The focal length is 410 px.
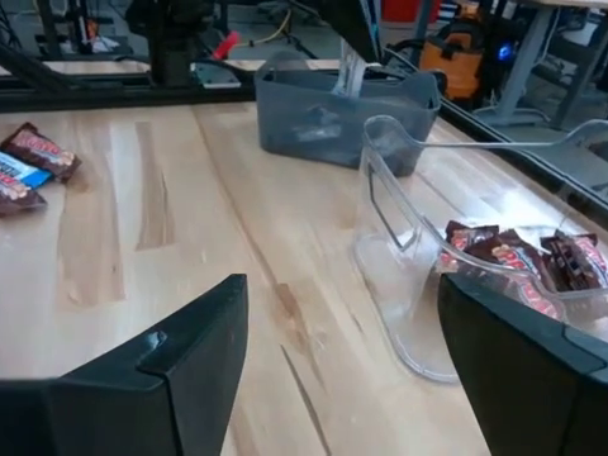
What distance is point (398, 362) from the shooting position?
262 mm

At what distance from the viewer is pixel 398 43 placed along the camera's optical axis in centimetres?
337.6

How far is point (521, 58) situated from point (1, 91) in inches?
115.64

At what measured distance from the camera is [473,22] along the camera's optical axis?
2.947 meters

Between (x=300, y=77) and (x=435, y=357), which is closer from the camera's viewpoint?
(x=435, y=357)

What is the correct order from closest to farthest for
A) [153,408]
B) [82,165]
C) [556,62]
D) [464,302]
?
[153,408] → [464,302] → [82,165] → [556,62]

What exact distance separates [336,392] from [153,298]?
0.451 ft

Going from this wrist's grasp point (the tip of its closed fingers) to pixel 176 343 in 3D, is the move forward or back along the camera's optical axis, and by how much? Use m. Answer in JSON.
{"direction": "back", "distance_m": 0.041}

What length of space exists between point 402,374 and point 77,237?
261mm

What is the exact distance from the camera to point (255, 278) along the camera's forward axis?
310 millimetres

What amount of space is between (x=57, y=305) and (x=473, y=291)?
27.1cm

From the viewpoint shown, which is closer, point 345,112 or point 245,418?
point 245,418

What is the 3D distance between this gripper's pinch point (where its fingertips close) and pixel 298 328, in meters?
0.176

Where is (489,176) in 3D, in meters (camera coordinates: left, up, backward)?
(-0.218, 0.060, -0.477)

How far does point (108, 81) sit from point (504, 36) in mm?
3062

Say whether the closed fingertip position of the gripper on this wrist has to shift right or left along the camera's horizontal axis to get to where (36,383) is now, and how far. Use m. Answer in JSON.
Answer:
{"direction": "left", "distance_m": 0.037}

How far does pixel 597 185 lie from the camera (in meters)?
0.398

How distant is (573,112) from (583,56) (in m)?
0.468

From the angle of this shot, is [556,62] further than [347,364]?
Yes

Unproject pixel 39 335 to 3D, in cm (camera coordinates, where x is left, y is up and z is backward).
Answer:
(16.0, -6.5, -25.3)

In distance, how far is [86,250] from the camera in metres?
0.316

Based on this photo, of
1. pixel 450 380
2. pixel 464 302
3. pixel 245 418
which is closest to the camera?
pixel 464 302

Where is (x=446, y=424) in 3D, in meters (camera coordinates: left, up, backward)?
(-0.081, -0.112, -0.231)

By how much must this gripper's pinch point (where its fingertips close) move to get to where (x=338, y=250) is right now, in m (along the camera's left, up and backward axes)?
(-0.015, 0.000, -0.236)

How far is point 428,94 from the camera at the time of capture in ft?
1.589

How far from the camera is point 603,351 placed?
64mm

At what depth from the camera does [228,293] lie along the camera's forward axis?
9.2 cm
